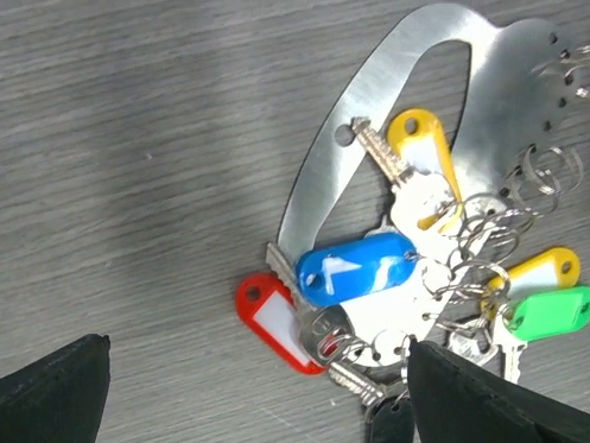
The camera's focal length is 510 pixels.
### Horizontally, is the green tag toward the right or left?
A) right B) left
A)

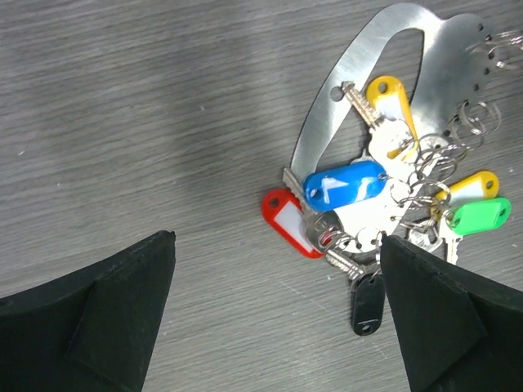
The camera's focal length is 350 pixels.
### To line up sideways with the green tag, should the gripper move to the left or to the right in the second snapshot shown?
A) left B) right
B)

